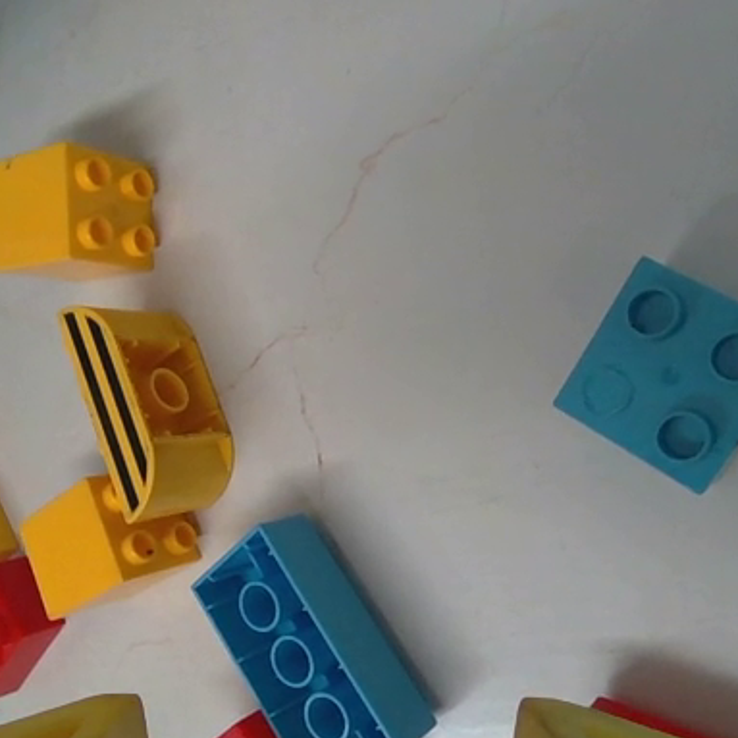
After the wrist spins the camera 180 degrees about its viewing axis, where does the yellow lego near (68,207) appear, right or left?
right

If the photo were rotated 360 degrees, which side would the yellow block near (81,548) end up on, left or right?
left

